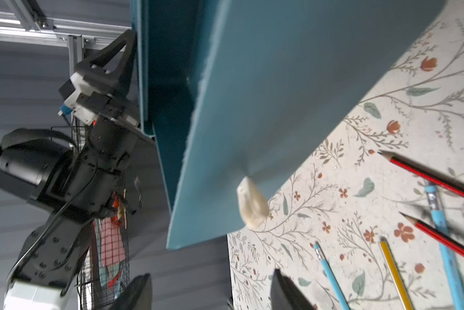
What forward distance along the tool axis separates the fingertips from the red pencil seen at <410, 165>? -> Approx. 11.4 centimeters.
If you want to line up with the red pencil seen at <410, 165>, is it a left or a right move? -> Right.
